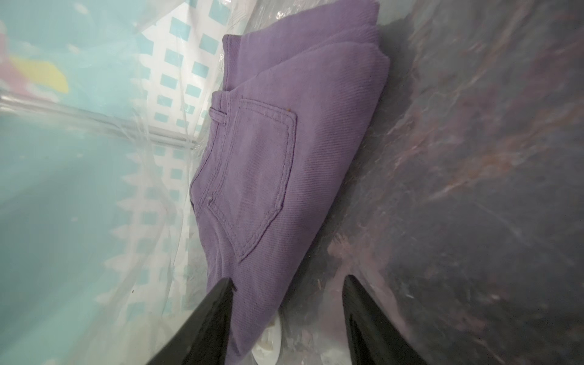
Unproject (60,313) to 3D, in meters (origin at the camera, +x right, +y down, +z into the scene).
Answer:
(-0.400, 0.224, 0.359)

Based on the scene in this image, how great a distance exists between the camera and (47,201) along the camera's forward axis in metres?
0.403

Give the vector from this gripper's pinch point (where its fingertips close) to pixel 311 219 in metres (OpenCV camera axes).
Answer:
(0.015, -0.025, 0.034)

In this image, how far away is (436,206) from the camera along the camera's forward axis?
91mm

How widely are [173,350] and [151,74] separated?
0.514 meters

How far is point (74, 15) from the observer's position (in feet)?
1.076

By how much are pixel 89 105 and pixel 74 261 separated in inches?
12.59

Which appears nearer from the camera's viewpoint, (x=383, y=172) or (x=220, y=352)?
(x=220, y=352)

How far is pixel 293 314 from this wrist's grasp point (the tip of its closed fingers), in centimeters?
7.9

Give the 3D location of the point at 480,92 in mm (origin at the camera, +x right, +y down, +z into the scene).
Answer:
(79, -32, 83)

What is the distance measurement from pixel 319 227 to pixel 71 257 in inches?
20.48

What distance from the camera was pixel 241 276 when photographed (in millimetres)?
161

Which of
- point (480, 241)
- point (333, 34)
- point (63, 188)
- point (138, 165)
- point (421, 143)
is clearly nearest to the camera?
point (480, 241)

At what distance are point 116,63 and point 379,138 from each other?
1.693 feet

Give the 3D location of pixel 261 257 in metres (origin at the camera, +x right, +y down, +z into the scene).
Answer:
(-0.019, 0.055, 0.149)

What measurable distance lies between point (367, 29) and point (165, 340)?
0.391 metres

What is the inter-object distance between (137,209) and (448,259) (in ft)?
1.915

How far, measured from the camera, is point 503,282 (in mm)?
71

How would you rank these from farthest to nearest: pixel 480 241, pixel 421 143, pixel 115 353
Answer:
pixel 115 353
pixel 421 143
pixel 480 241

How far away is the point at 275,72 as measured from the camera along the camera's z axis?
165 mm

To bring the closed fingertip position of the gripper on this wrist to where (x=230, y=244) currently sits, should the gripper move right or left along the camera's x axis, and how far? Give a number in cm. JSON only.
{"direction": "left", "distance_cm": 5.4}

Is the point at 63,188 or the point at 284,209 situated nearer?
the point at 284,209

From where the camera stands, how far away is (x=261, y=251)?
5.90 inches

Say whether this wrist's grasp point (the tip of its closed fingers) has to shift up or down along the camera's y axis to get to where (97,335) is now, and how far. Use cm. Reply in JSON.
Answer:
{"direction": "down", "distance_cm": 22.0}

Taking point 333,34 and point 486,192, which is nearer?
point 486,192

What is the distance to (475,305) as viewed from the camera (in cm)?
7.6

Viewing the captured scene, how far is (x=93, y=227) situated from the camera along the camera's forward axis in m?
0.428
